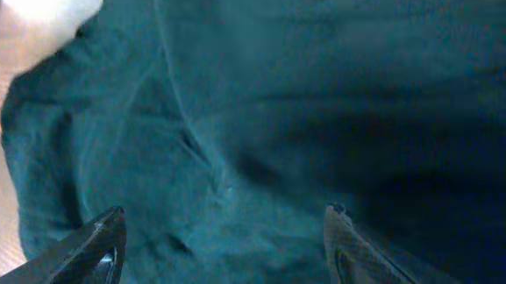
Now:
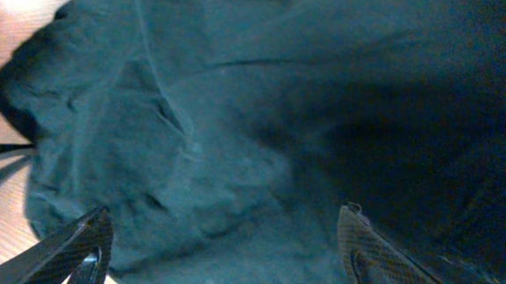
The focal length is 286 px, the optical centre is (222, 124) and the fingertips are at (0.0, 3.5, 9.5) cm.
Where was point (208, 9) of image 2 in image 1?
[239, 29]
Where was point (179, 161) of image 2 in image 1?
[208, 204]
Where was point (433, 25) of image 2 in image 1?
out of view
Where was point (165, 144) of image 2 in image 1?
[190, 178]
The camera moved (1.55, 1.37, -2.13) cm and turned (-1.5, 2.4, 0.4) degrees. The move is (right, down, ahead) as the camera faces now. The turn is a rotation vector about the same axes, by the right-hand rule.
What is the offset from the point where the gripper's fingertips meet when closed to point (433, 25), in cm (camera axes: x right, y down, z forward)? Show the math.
Same point in image 1: out of view, so can't triangulate
Estimated depth ≈ 15.7 cm
Right of the camera ≈ 11.8 cm
Down from the camera ≈ -5.5 cm
From the fingertips = (right, down, depth) - fingertips = (11.8, -5.5, 15.7) - (0.0, 3.5, 9.5) = (11.8, -9.0, 6.2) cm
Would the fingertips close on that exact spot? no
